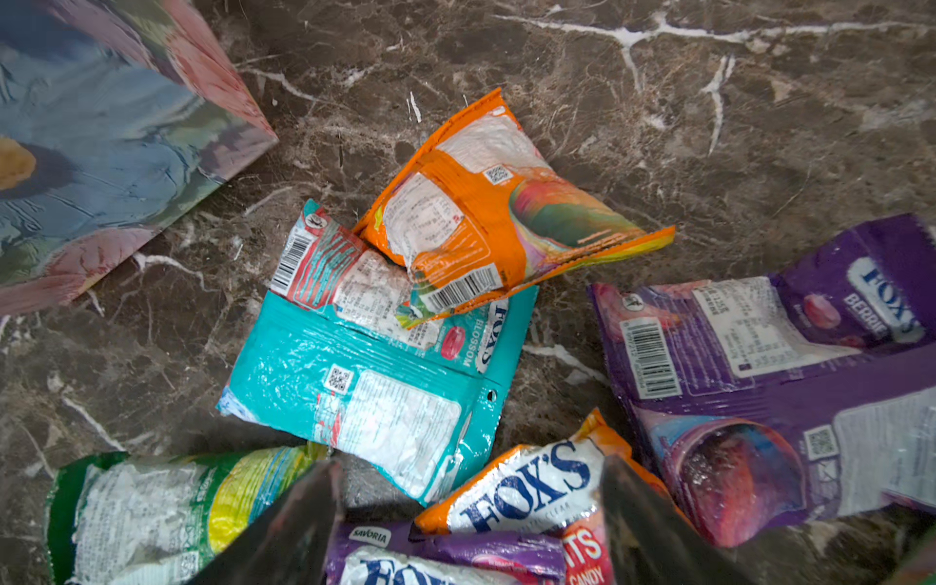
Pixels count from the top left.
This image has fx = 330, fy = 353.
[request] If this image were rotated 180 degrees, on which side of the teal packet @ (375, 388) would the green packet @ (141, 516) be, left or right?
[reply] right
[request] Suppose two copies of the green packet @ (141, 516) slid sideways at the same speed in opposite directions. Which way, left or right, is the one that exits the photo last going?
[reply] right
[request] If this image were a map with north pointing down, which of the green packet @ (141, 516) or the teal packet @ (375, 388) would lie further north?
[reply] the green packet
